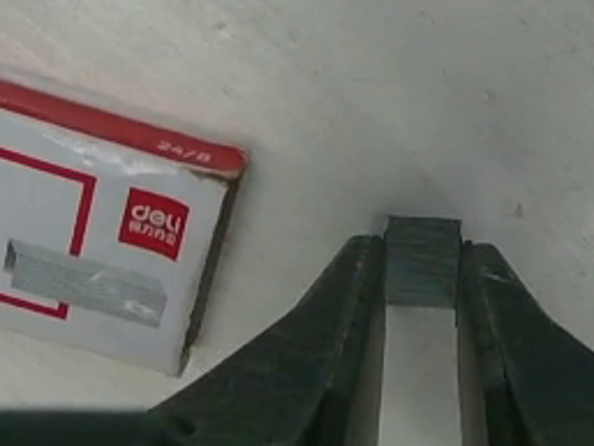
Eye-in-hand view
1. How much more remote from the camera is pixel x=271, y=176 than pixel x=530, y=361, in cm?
Around 6.1 centimetres deeper.
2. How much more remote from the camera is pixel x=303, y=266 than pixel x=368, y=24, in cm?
Around 2.1 centimetres deeper.
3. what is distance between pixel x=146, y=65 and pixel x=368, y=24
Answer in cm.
The distance is about 3.6 centimetres.
